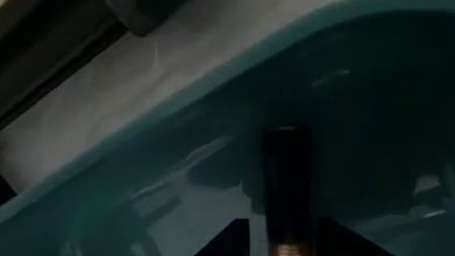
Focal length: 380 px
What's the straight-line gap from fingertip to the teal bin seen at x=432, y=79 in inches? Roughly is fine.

Approximately 2 inches.

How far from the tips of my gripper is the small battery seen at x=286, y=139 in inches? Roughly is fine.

Approximately 1 inch.

